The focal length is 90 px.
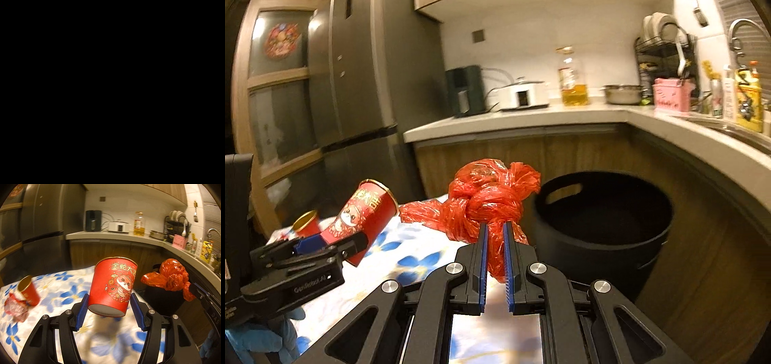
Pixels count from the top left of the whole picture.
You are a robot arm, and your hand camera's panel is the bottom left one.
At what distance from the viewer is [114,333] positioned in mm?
168

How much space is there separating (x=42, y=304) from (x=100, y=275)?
24.2cm

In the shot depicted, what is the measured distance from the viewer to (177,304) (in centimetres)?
23.6

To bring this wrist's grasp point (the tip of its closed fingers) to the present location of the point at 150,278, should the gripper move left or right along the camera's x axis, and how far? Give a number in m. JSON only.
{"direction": "right", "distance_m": 0.075}

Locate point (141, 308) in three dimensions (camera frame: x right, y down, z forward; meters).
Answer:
(0.033, 0.036, 0.079)

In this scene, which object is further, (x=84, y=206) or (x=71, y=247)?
(x=84, y=206)

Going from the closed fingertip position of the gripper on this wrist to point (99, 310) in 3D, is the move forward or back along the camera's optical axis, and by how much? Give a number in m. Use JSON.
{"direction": "back", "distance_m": 0.025}

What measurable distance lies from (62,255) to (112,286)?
2.563ft

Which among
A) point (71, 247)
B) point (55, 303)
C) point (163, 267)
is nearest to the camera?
point (163, 267)

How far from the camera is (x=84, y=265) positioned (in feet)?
2.931

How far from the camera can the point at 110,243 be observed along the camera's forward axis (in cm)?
76.7

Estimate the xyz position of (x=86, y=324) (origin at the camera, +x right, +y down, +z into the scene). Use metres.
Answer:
(-0.060, 0.123, 0.180)

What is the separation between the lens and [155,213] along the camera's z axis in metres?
0.970

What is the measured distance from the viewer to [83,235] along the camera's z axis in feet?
2.355

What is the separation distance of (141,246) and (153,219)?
776mm

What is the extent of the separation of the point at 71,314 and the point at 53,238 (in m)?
0.808

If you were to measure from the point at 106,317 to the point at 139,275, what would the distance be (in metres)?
0.817

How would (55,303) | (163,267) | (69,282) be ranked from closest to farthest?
(163,267) < (55,303) < (69,282)

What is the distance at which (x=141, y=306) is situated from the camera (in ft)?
0.273

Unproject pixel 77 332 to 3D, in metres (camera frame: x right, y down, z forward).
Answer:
(-0.077, 0.138, 0.156)

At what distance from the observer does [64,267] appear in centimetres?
77.2

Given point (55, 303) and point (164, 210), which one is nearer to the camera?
point (55, 303)

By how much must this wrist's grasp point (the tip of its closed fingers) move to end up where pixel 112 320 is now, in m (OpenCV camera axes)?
(0.006, 0.085, 0.070)

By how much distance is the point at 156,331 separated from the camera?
47mm

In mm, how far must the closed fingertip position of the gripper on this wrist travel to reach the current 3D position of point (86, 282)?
240

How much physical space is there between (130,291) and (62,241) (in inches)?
31.61

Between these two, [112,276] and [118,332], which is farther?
[118,332]
